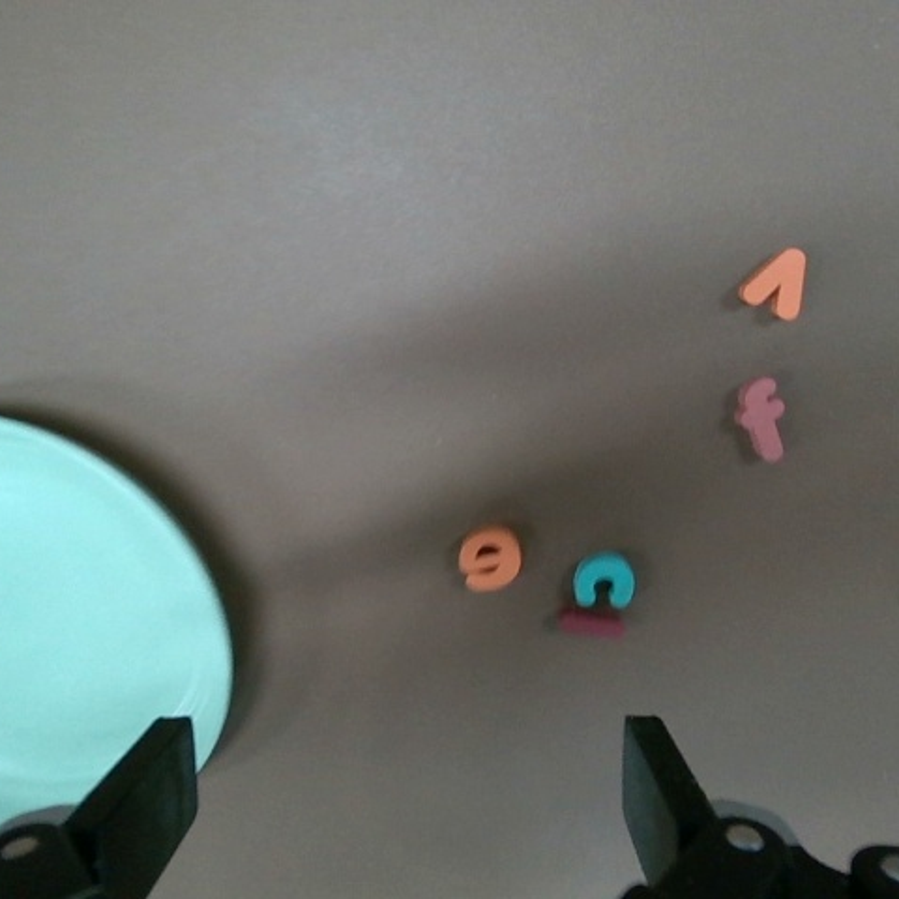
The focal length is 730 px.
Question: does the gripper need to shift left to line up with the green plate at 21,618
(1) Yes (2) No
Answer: 1

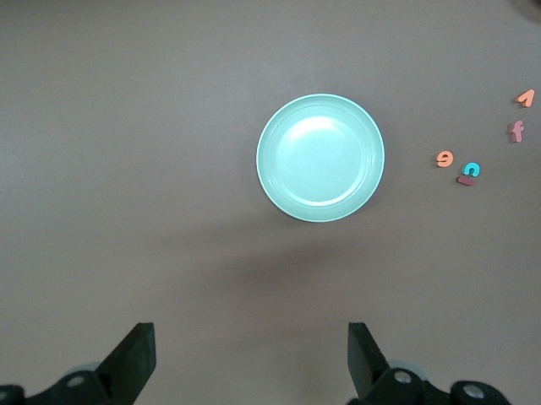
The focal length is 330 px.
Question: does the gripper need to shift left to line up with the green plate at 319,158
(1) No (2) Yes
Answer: 1

